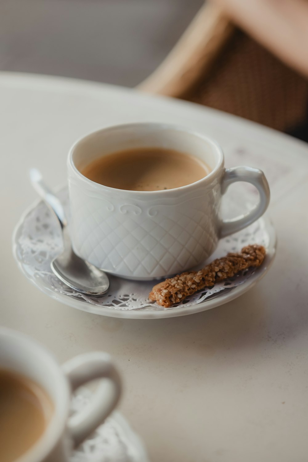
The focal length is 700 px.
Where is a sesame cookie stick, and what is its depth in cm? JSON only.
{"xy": [206, 275], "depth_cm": 38.7}
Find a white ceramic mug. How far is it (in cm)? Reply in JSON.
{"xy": [153, 213], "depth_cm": 37.9}
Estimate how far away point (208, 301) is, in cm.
37.2
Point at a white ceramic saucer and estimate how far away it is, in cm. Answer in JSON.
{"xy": [135, 293], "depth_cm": 39.4}
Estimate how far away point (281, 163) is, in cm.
52.2
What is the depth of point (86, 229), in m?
0.398
